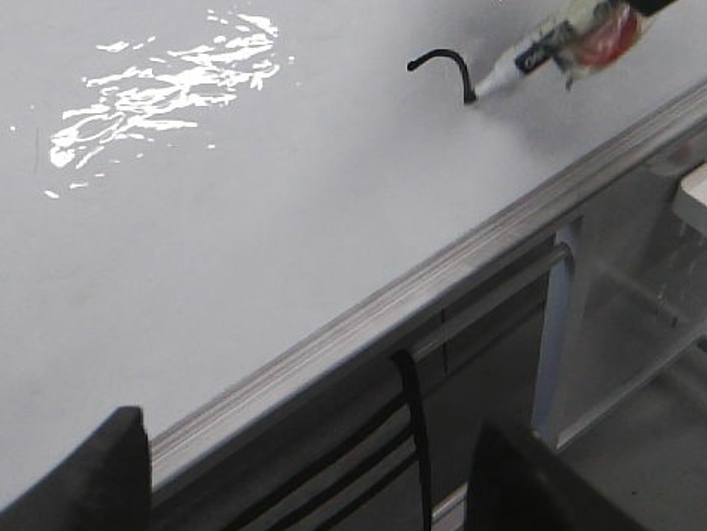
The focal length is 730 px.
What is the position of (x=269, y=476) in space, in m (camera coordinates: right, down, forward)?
(-0.048, 0.121, 0.422)

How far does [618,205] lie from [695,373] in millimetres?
852

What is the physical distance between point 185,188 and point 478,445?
21.2cm

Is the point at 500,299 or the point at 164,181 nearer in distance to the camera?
the point at 164,181

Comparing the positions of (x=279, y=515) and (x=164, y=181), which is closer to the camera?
(x=164, y=181)

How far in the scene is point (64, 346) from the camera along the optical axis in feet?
0.923

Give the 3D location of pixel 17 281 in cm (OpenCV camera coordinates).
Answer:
(-12.6, 0.6, 27.1)

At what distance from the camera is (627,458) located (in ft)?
3.781

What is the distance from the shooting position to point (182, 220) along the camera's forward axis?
296 mm

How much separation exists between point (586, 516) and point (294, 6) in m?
0.265

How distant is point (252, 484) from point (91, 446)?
1.103ft

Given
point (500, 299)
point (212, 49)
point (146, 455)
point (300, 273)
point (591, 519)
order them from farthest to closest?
point (500, 299), point (300, 273), point (212, 49), point (146, 455), point (591, 519)

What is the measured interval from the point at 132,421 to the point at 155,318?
0.650ft

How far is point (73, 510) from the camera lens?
80 mm

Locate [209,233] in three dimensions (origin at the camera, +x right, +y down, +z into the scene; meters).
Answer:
(-0.060, -0.013, 0.301)

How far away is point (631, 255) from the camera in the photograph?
0.571 metres

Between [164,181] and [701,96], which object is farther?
[701,96]

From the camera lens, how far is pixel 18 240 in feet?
0.884

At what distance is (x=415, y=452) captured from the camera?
1.701ft

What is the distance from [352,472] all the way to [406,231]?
7.97 inches

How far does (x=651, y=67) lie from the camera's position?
15.30 inches

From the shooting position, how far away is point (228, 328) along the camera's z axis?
0.310 metres

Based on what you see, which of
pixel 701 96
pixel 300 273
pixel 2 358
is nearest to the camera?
pixel 2 358
